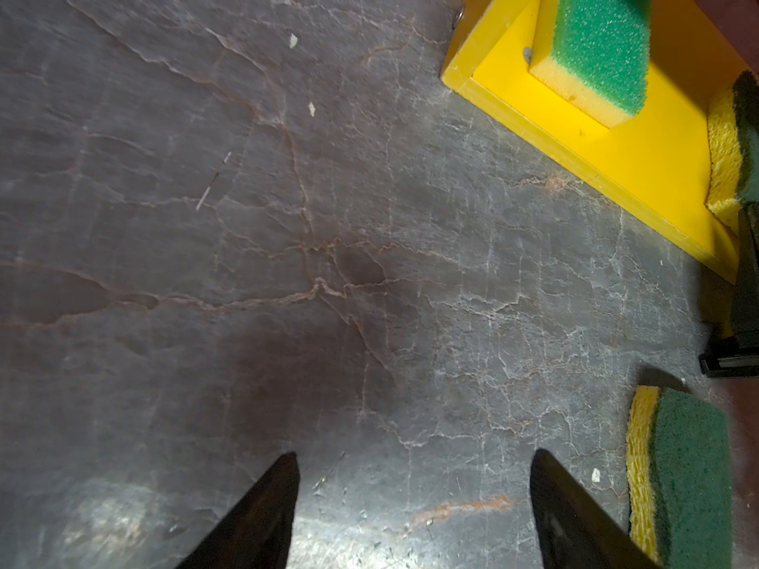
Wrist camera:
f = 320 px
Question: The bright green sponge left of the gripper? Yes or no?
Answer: No.

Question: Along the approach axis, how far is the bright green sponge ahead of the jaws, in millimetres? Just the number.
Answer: 149

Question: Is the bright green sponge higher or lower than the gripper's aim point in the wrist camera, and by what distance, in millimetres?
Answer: up: 113

